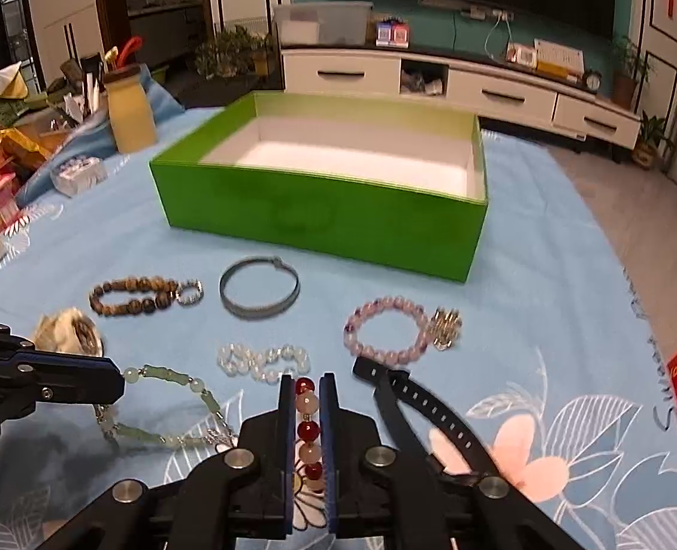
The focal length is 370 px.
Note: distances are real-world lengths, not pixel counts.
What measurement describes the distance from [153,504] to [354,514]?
0.042 m

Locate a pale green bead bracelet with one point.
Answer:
(164, 405)

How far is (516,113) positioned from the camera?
1645 mm

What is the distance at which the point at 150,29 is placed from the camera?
242.0cm

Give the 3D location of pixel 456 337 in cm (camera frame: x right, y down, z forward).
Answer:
(8.0, 4.1, 23.7)

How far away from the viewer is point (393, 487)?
0.225 feet

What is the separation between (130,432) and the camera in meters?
0.168

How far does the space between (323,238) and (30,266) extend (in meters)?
0.310

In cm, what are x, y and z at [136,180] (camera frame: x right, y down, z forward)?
(-25.3, -12.3, 40.8)

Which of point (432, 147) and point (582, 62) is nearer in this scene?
point (432, 147)

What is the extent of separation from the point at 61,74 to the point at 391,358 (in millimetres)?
3349

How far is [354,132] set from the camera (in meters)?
0.423

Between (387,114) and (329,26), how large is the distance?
5.119 feet

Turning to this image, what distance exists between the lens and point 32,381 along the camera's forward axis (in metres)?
0.101

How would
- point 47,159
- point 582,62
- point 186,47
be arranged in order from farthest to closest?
point 186,47 → point 582,62 → point 47,159

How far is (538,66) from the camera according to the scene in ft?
5.265

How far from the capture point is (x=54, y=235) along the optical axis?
32.5 cm

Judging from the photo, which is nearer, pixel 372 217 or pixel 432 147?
pixel 372 217
